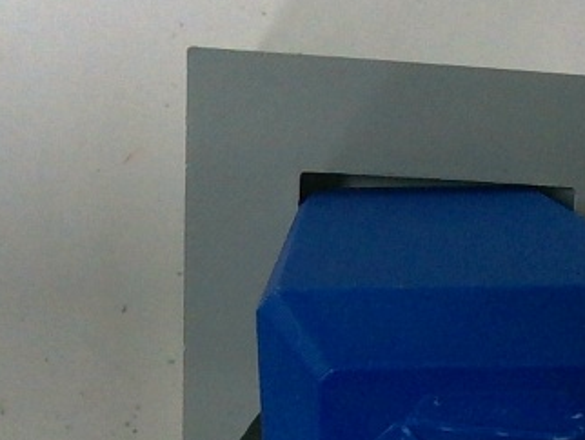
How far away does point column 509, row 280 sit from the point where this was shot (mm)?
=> 72
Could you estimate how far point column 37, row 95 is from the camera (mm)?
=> 205
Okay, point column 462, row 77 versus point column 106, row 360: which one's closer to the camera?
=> point column 462, row 77
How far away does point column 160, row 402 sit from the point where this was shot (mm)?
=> 214
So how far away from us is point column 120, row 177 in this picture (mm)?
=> 206
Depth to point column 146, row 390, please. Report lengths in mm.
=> 213
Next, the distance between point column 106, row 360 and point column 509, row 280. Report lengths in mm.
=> 163
